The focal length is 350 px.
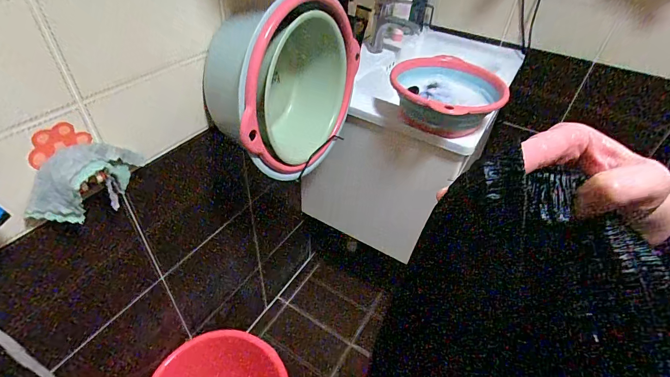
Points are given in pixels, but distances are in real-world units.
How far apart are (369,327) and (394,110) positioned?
87.3cm

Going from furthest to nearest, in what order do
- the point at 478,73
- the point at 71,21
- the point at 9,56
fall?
the point at 478,73 > the point at 71,21 > the point at 9,56

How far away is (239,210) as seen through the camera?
103.7 centimetres

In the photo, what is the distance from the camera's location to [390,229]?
1.237 m

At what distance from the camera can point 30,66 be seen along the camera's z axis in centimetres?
47.3

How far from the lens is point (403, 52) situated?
47.76 inches

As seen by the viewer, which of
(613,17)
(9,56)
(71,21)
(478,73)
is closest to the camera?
(9,56)

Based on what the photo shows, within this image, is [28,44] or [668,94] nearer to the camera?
[28,44]

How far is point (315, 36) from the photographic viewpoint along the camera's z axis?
79.7 centimetres

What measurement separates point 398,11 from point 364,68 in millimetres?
185

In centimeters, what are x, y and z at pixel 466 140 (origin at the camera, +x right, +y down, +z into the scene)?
(30.4, -11.1, 81.9)

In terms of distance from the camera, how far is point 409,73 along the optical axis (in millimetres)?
866

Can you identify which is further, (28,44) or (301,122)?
(301,122)

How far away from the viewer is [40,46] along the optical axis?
46.8 centimetres

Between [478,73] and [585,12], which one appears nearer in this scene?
[478,73]

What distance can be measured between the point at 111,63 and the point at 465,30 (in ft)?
3.876

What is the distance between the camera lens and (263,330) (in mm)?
1360

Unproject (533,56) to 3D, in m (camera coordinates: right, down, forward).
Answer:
(0.634, -0.421, 1.130)

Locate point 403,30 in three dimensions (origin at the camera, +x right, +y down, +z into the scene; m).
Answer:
(0.220, -0.510, 1.140)

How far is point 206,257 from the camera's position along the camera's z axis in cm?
108.8

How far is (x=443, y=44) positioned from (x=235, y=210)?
0.972 metres

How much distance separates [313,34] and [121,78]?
398mm

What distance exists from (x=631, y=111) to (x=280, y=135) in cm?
111.6
